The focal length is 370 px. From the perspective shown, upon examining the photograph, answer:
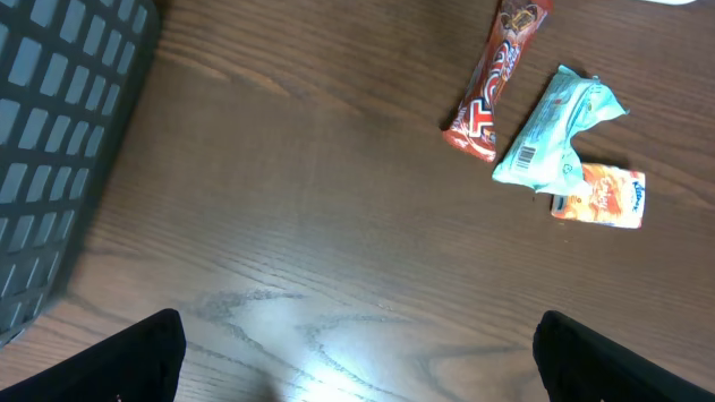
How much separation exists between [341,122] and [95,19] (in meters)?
0.202

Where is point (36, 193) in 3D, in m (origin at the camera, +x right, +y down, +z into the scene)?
(-0.220, -0.005, 0.251)

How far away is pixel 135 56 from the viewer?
0.315 m

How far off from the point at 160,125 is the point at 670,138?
50.6 centimetres

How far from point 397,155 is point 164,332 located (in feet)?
0.966

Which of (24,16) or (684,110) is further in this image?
(684,110)

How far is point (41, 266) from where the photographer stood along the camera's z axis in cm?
29.1

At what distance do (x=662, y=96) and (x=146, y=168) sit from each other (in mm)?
516

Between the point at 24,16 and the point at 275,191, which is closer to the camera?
the point at 24,16

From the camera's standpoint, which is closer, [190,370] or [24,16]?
[24,16]

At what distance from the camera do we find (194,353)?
1.168ft

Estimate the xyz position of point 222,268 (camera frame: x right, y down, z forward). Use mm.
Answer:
(-131, 66, 356)

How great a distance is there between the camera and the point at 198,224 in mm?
356

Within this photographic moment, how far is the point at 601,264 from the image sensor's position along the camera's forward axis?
36.5 cm

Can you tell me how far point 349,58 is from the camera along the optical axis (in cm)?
35.8

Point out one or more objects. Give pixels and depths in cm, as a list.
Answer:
- candy bar (499, 75): 33.7 cm

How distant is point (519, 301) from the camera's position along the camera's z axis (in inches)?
14.30

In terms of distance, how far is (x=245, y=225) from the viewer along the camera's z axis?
35.7 cm
